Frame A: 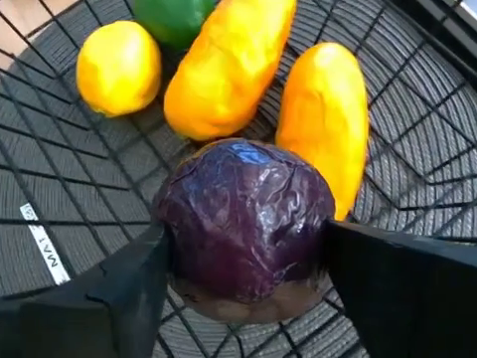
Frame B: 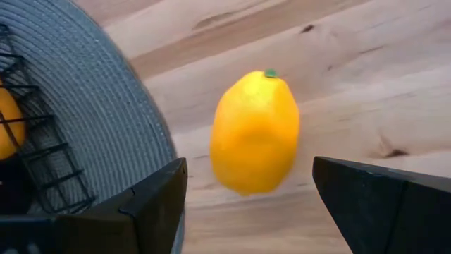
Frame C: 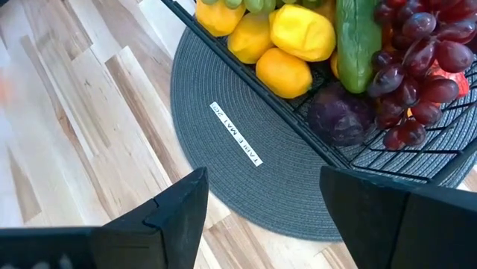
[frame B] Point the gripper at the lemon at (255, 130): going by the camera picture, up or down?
up
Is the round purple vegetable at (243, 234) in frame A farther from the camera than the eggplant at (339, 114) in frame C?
No
